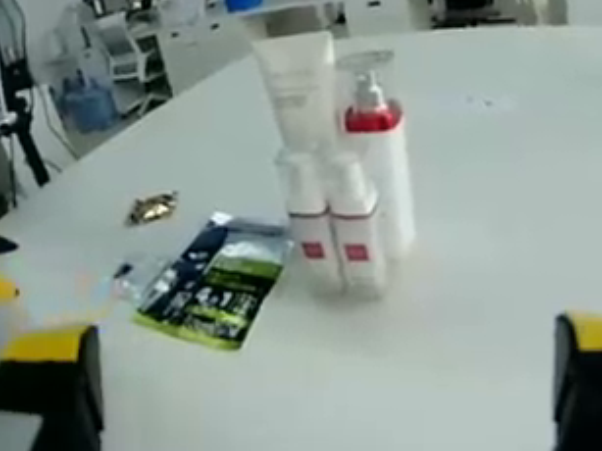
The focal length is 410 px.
**Question:** How far away does the spot at (318, 118) sit from the point where this was shot in millimeters? Number only.
**Answer:** 283

**Question:** closer to camera: the spot at (38, 67) or the tube near (299, 97)?
**Answer:** tube near (299, 97)

**Question:** What's the length of the vector from the pump bottle near (377, 165) to the tube near (299, 97) in millimeters? Number only.
**Answer:** 73

**Question:** How far is the pump bottle near (377, 165) from where the picture was taken in millimeters? Number only.
**Answer:** 273

**Question:** From the camera's point of view, is the spot at (530, 261) or the spot at (51, 63) farther away?
**Answer:** spot at (51, 63)

**Question:** does the spot at (222, 169) sit further than 200mm away from the lens
Return a boolean.
**Answer:** True

**Question:** What distance separates the spot at (442, 87) from the camera in millimeters? Number only.
**Answer:** 627

